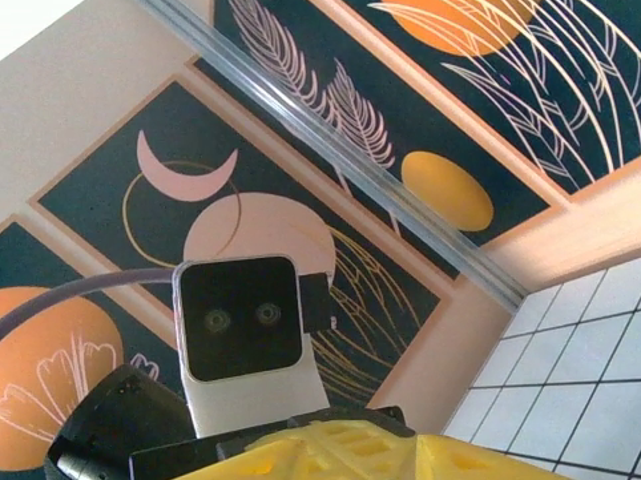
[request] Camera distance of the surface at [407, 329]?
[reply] about 89.7 centimeters
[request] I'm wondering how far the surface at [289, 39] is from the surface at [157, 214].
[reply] about 34.9 centimeters
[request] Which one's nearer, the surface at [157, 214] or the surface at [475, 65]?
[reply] the surface at [475, 65]
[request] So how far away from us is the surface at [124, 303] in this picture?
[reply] about 82.3 centimeters
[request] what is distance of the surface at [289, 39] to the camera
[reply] about 83.9 centimeters
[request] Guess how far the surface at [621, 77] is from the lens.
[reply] about 52.4 centimeters
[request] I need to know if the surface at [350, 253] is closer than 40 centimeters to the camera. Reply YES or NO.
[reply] NO
